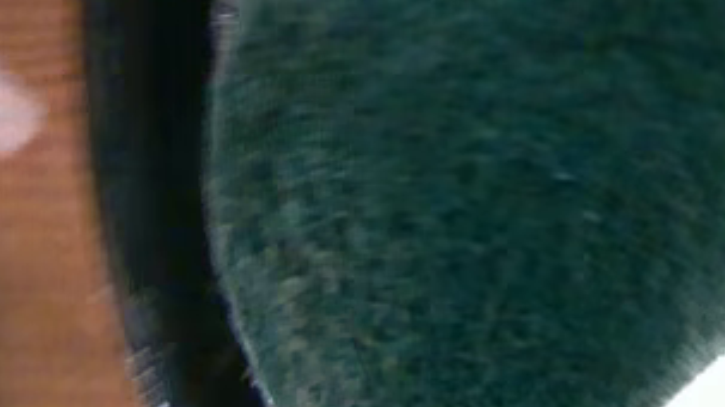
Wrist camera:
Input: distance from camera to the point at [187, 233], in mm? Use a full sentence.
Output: The point at [187, 233] appears at a camera distance of 139 mm.
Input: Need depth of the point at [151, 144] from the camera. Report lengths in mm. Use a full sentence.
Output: The point at [151, 144] appears at a camera distance of 136 mm.
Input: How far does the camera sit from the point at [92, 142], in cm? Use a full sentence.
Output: Seen from the camera, the point at [92, 142] lies at a depth of 14.1 cm.
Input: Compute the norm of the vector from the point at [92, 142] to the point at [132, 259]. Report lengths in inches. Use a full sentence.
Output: The actual distance between the point at [92, 142] and the point at [132, 259] is close to 0.8 in.
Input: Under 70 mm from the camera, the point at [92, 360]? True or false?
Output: False.
